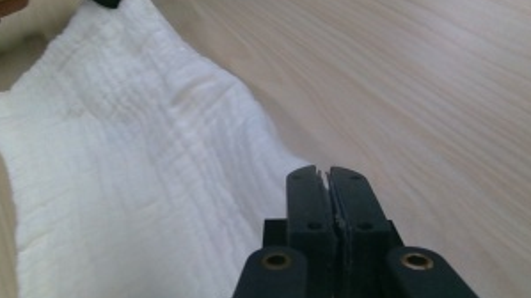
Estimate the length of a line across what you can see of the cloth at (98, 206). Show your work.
Physical span ≈ 14.6 cm
Edges: (20, 284), (231, 76)
Span in pixels = √((231 - 20)² + (284 - 76)²) = 296 px
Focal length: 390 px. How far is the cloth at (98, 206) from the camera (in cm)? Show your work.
Distance from the camera = focal length · physical span / span in pixels = 390 · 14.6 / 296 = 19.2 cm
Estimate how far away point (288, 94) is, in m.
0.22
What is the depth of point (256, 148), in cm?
18.5
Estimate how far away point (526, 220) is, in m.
0.15
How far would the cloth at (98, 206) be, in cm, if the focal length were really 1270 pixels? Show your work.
Distance from the camera = focal length · physical span / span in pixels = 1270 · 14.6 / 296 = 62.6 cm
